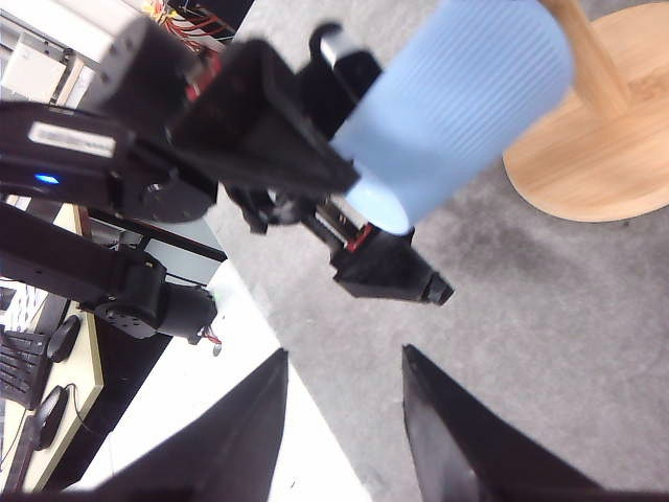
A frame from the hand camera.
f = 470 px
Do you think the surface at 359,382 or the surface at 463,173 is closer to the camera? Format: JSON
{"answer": "surface at 463,173"}
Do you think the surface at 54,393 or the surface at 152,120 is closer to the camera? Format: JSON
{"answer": "surface at 152,120"}
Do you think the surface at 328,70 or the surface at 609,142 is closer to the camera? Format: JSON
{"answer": "surface at 328,70"}
